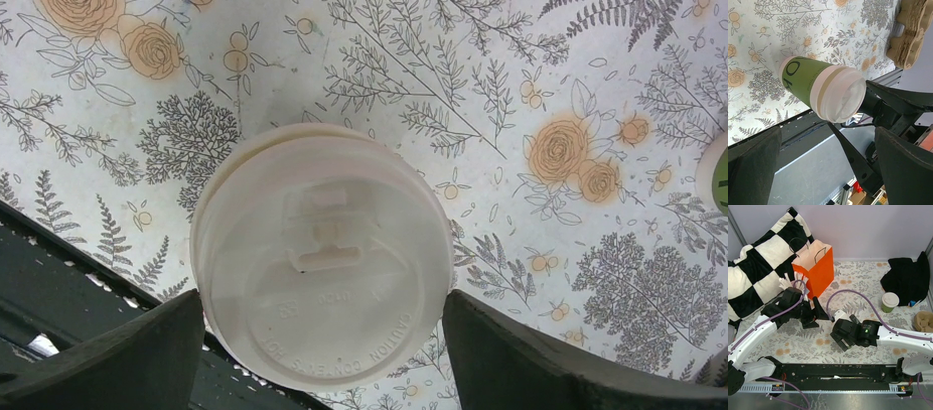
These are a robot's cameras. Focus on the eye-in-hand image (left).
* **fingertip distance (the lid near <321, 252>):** 2.5 centimeters
